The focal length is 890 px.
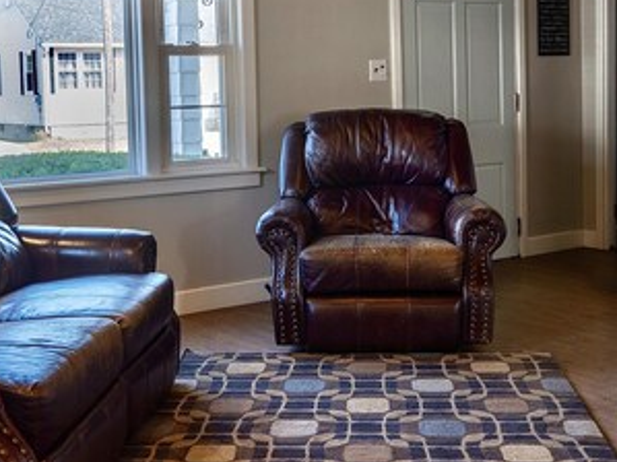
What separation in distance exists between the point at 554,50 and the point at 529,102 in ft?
1.31

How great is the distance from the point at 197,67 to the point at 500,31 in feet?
6.85

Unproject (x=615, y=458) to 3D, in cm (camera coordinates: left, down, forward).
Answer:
(-94, 69, 280)

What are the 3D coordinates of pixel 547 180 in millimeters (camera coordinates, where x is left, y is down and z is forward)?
(-1601, -340, 5955)

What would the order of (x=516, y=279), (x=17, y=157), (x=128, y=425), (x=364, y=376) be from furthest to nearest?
(x=516, y=279), (x=17, y=157), (x=364, y=376), (x=128, y=425)

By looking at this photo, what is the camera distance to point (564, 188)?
604 cm

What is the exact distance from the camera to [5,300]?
3.12 m

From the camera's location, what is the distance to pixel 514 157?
5.77 metres

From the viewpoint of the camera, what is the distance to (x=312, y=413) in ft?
10.6

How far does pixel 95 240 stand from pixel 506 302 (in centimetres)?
230

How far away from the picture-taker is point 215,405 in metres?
3.32

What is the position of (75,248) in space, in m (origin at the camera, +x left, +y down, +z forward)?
(0.89, 0.06, 3.47)

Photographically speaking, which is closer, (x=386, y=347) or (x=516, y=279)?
(x=386, y=347)

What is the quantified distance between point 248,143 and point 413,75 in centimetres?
117

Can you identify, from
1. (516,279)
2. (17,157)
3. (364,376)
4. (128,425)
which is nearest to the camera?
(128,425)

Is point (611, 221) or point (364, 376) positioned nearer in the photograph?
point (364, 376)

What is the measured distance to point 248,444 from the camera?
9.76ft

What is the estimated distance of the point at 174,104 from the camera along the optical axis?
4583 mm

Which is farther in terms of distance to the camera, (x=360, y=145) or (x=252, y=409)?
(x=360, y=145)

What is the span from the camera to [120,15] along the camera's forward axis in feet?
14.4

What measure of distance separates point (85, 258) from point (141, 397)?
0.69m

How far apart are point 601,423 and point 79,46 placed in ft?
9.45

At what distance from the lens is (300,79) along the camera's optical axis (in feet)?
16.0
